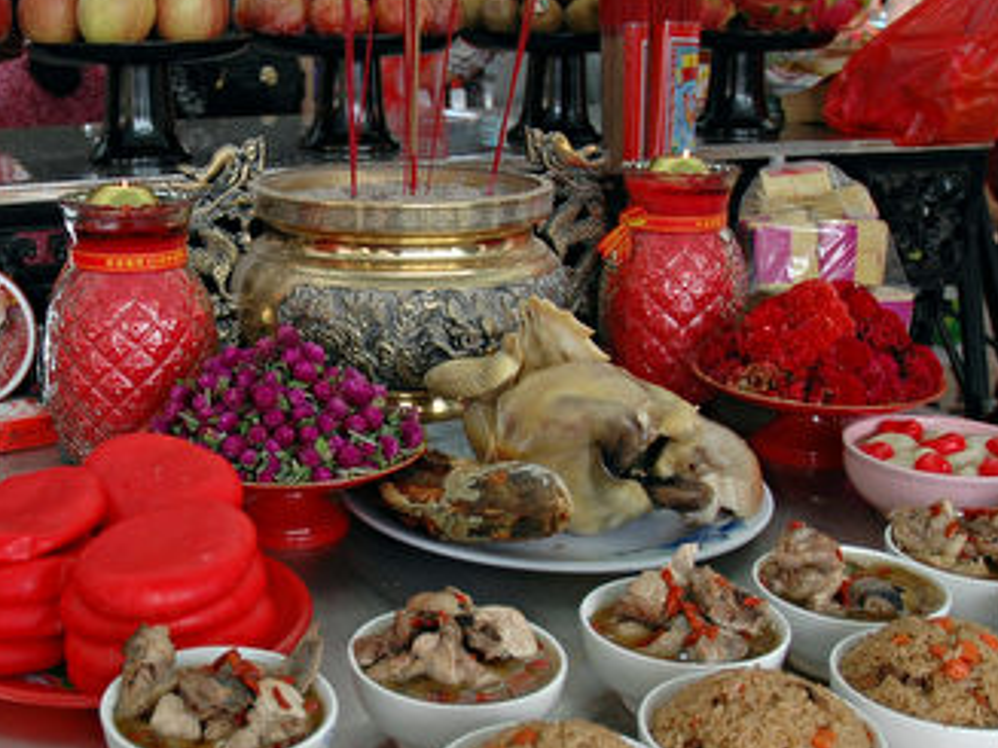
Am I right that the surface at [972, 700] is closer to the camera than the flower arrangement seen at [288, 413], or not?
Yes
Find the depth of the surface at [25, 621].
~111.3 cm
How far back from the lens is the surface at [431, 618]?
~108.7 cm
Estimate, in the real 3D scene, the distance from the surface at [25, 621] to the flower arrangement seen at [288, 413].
~29.2 cm
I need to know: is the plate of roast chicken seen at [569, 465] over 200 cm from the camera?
No
